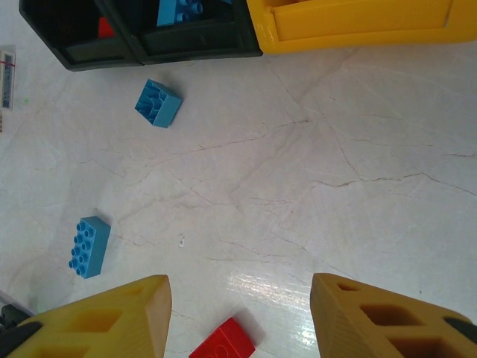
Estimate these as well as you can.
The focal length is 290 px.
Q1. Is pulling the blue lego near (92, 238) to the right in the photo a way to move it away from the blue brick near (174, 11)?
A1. no

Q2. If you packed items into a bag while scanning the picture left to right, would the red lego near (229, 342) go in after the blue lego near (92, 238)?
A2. yes

